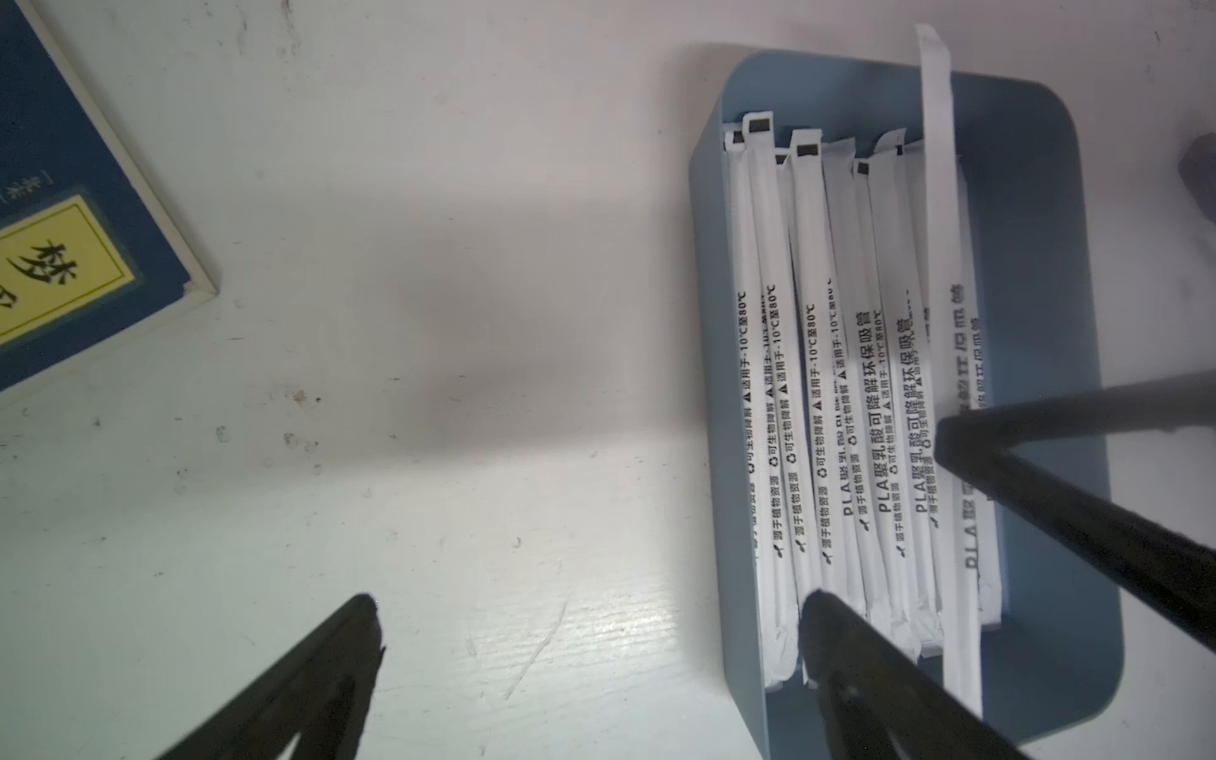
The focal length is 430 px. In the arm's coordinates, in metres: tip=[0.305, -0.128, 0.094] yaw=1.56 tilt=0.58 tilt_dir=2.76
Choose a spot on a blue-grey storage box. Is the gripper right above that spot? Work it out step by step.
Blue-grey storage box: at (1053, 655)
Spot straight below the gripper: (555, 516)
Gap right in the image ≈ 0.246 m
Gap up in the image ≈ -0.072 m
Image right, in the arm's axes = (cos(yaw), sin(yaw)) = (cos(1.56), sin(1.56)) = (0.011, 1.000)
Image up, in the arm's axes = (-sin(yaw), cos(yaw)) = (-1.000, 0.011)
Move = gap right × image right + gap up × image up = 0.246 × (0.011, 1.000) + (-0.072) × (-1.000, 0.011) = (0.075, 0.245) m
New position = tip + move = (0.305, -0.128) + (0.075, 0.245) = (0.380, 0.117) m
Length of the move = √(0.075² + 0.245²) = 0.256 m
Lined up (within 0.02 m)? 0.256 ≥ 0.02, so no
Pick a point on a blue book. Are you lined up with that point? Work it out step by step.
Blue book: at (99, 265)
Spot straight below the gripper: (555, 516)
Gap right in the image ≈ -0.152 m
Gap up in the image ≈ 0.087 m
Image right, in the arm's axes = (cos(yaw), sin(yaw)) = (cos(1.56), sin(1.56)) = (0.011, 1.000)
Image up, in the arm's axes = (-sin(yaw), cos(yaw)) = (-1.000, 0.011)
Move = gap right × image right + gap up × image up = -0.152 × (0.011, 1.000) + 0.087 × (-1.000, 0.011) = (-0.089, -0.151) m
New position = tip + move = (0.305, -0.128) + (-0.089, -0.151) = (0.216, -0.279) m
Length of the move = √((-0.089)² + (-0.151)²) = 0.175 m
Lined up (within 0.02 m)? 0.175 ≥ 0.02, so no
